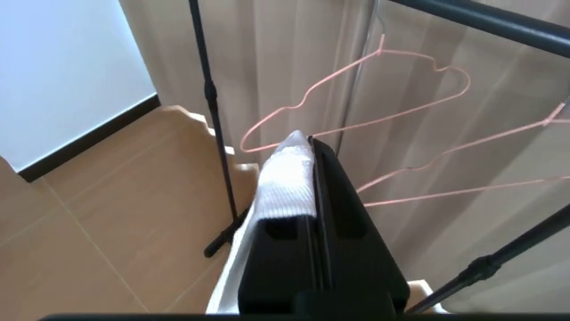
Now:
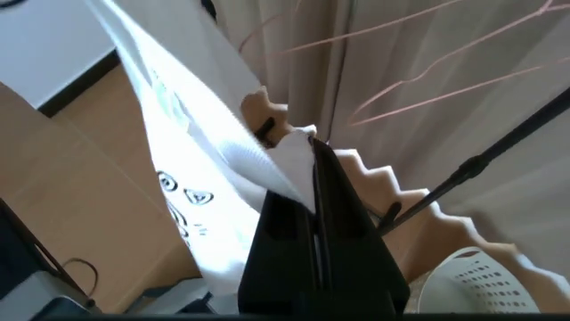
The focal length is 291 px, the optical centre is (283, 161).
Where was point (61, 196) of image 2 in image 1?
[16, 271]
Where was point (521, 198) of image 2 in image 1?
[525, 302]
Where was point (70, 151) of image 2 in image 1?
[42, 219]
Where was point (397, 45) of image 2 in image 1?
[389, 139]
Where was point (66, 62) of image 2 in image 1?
[61, 130]
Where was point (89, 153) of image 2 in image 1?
[62, 224]
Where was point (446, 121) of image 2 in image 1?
[440, 215]
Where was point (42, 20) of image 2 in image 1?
[48, 91]
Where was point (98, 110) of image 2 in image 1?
[83, 178]
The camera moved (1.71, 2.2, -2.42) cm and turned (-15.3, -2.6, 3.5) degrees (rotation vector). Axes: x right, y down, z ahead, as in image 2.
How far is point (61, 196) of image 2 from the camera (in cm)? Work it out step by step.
Match in image 1: (16, 271)
Lens distortion: small
With the camera's turn undone = (16, 271) rotated by (15.3, 2.6, -3.5) degrees = (60, 200)
Parallax in y = 200 - 196 = 4 px, too small to triangulate
Depth: about 146.4 cm
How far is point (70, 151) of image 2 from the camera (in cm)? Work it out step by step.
Match in image 1: (42, 219)
Lens distortion: small
With the camera's turn undone = (42, 219) rotated by (15.3, 2.6, -3.5) degrees = (70, 153)
Parallax in y = 153 - 151 = 2 px, too small to triangulate
Depth: about 157.7 cm
